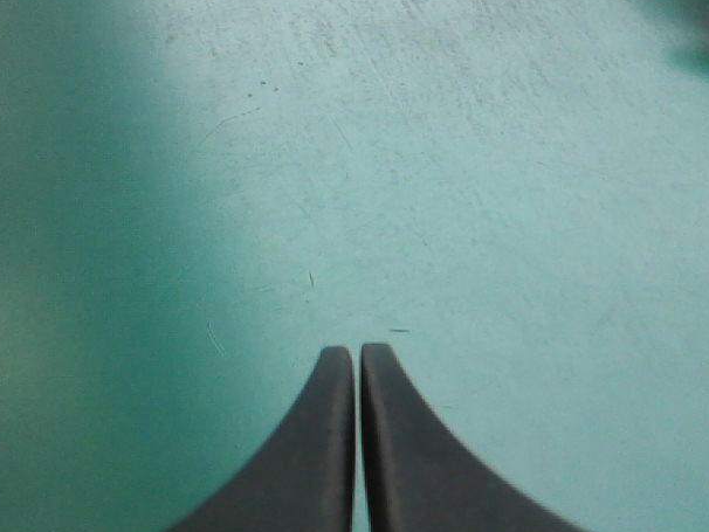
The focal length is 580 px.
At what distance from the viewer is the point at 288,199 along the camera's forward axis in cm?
31.7

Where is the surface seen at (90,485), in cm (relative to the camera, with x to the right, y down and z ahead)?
(-10.8, 9.0, 24.3)

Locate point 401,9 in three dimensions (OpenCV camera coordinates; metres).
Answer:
(0.034, -0.182, 0.404)

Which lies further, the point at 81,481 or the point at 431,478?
the point at 81,481

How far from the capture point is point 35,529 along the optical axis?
23.5cm

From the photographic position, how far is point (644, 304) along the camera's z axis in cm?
29.3

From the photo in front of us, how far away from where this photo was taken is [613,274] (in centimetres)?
30.1

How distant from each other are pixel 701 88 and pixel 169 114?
1.107 feet

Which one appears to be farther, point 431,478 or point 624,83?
point 624,83

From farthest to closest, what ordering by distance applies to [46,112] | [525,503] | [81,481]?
1. [46,112]
2. [81,481]
3. [525,503]

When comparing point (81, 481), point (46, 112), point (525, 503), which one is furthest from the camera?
point (46, 112)

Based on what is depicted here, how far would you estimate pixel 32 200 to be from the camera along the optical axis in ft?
1.022

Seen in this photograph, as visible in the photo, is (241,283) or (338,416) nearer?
(338,416)

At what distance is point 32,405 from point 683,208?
1.125ft

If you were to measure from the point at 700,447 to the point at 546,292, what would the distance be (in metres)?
0.091

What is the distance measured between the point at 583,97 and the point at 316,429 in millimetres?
344

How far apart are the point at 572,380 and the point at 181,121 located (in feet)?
0.843

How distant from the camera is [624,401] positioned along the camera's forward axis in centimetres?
26.8

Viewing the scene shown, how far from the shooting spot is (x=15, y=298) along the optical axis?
0.930 feet

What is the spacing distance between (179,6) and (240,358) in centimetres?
26.5

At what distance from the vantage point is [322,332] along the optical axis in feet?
0.914

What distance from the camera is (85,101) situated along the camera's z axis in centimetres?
34.8

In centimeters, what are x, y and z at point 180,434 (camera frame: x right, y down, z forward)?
(-7.5, 7.2, 25.4)
